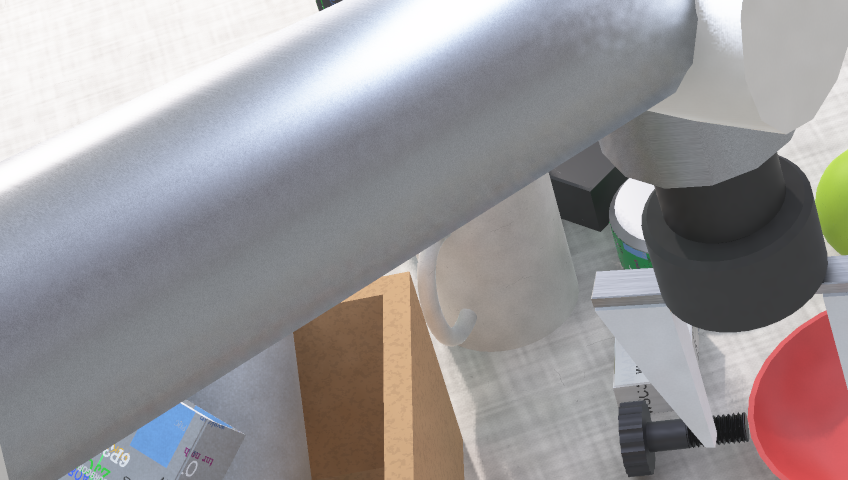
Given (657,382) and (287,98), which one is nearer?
(287,98)

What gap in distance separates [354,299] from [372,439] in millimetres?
97

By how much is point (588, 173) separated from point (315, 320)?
0.273 meters

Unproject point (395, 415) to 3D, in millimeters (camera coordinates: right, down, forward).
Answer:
(-14, 83, 1309)

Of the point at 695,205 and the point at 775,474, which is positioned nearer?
the point at 695,205

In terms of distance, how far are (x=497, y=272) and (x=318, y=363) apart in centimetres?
12.2

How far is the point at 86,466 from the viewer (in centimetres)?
126.6

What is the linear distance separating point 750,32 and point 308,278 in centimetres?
23.9

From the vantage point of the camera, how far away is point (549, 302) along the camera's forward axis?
1499 millimetres

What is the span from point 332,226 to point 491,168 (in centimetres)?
8.8

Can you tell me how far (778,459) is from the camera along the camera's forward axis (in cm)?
136.2

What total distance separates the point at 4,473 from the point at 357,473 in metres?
0.851

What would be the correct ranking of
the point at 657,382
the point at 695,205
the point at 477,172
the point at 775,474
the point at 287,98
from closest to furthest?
the point at 287,98 → the point at 477,172 → the point at 695,205 → the point at 657,382 → the point at 775,474

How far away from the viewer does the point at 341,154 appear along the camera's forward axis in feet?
2.457

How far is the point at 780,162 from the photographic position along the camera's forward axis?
1062 mm

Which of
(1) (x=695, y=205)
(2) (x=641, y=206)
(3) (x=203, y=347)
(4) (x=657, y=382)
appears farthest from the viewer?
(2) (x=641, y=206)

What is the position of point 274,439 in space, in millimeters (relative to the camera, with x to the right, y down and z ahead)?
(-73, 97, 1340)

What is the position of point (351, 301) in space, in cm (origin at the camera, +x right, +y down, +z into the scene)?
(-3.6, 3.1, 138.1)

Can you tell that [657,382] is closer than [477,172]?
No

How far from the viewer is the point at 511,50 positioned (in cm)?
82.5

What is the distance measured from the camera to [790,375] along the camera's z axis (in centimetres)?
140.8

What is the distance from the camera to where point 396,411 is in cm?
131.1

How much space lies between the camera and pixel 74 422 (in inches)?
25.99
